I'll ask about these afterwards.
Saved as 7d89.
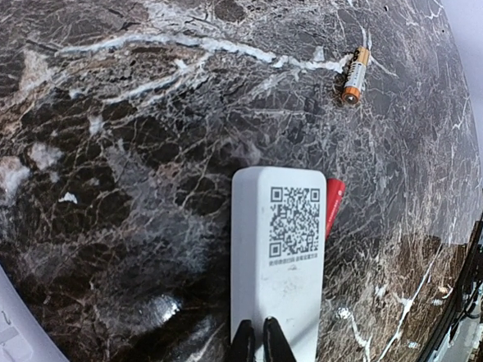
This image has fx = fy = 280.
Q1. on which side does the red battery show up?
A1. right

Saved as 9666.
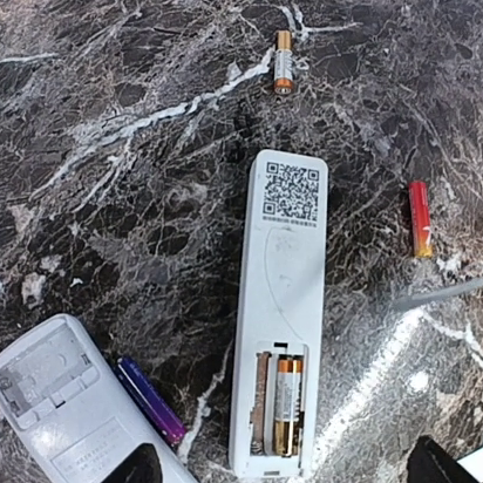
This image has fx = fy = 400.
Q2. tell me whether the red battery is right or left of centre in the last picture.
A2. right

